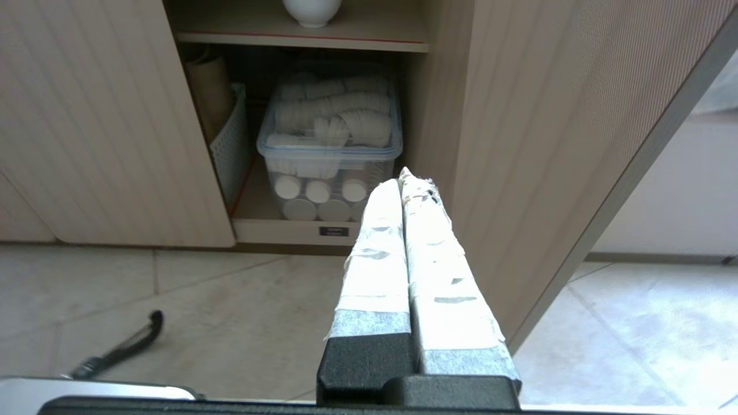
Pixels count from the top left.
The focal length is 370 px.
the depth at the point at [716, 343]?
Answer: 816 mm.
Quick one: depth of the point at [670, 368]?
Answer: Depth: 771 mm.
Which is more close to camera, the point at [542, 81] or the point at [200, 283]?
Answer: the point at [542, 81]
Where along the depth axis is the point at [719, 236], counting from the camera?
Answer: I'd estimate 891 mm.
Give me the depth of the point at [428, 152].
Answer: The point at [428, 152] sits about 647 mm away.
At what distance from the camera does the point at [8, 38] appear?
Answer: About 536 mm.
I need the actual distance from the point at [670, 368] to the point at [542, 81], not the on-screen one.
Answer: They're about 738 mm apart.
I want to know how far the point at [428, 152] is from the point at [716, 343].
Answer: Just about 796 mm.
